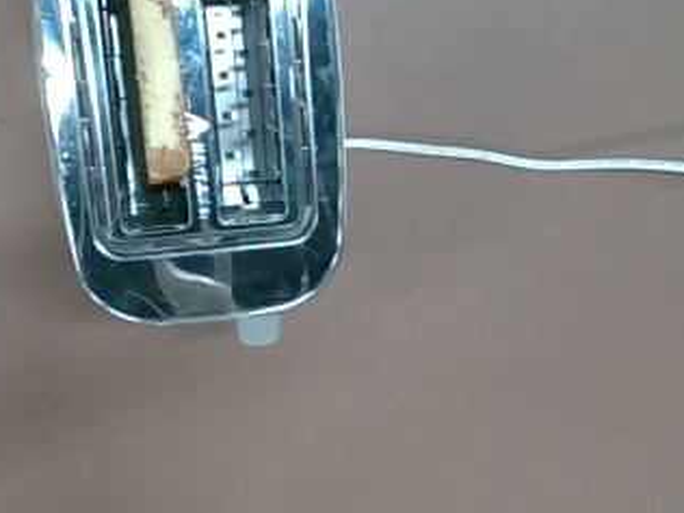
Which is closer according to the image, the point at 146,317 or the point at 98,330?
the point at 146,317

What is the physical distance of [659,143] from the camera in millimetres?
667

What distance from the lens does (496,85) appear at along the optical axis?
63.6cm

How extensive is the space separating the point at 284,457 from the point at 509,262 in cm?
23.5

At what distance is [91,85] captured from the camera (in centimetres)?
42.0

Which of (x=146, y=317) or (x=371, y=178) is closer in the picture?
(x=146, y=317)

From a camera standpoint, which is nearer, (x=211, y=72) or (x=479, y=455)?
(x=211, y=72)

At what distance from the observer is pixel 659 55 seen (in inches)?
25.69

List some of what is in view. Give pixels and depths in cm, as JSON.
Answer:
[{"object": "bread", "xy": [161, 74], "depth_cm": 42.3}, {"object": "toaster", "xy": [187, 265], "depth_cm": 44.6}]

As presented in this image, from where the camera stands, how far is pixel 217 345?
64.2 cm

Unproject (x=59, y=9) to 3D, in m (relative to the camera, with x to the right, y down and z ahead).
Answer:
(-0.142, -0.124, 0.409)

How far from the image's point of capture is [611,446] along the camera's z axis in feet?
2.346

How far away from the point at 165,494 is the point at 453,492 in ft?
0.772

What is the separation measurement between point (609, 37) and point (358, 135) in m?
0.200

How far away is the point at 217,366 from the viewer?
2.118ft

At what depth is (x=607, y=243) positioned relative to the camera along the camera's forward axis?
26.63 inches

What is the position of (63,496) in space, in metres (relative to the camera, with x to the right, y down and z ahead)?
(-0.221, 0.191, 0.646)

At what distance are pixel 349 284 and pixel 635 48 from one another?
10.88 inches
